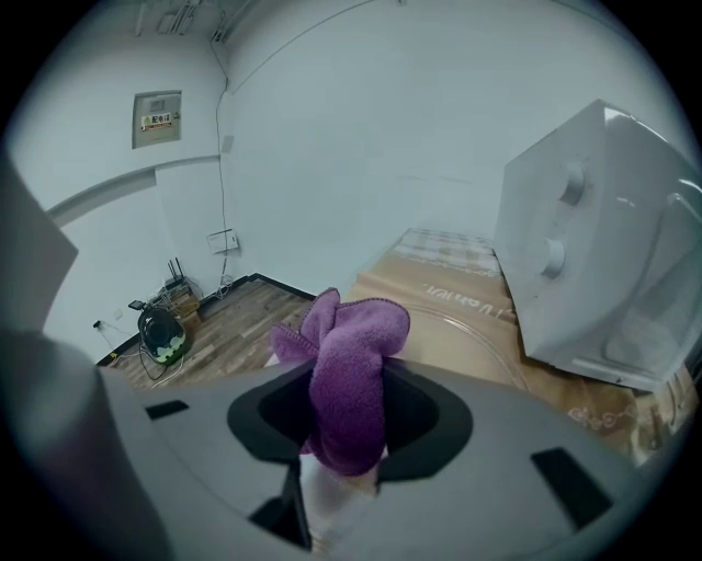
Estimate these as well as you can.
Input: Which is further off, the spot at pixel (253, 296) or the spot at pixel (357, 402)?
Output: It would be the spot at pixel (253, 296).
Input: From the spot at pixel (211, 218), how far is the spot at pixel (262, 407) (centimeters)?
Output: Best guess: 199.4 cm.
Input: Looking at this photo, what's the depth of the spot at pixel (262, 407) (centimeters)?
Output: About 5.5 cm.
Input: Looking at this photo, is the spot at pixel (455, 253) farther from the camera than the spot at pixel (293, 275)?
Output: no
Input: Estimate how far the spot at pixel (293, 275) lies from the spot at pixel (357, 402) in the physical scene. In centimeters, please.
Output: My estimate is 149.1 cm.
Input: please estimate depth for the spot at pixel (344, 256)
In centimeters, please.
Output: Around 107.3 cm.
Input: Tell me the distance from the camera to the spot at pixel (211, 218). In centimeters, please.
Output: The spot at pixel (211, 218) sits about 134.1 cm away.
Input: what is distance between the spot at pixel (455, 253) and the spot at pixel (253, 296)
In centimeters, please.
Output: Around 177.3 cm, point to point.
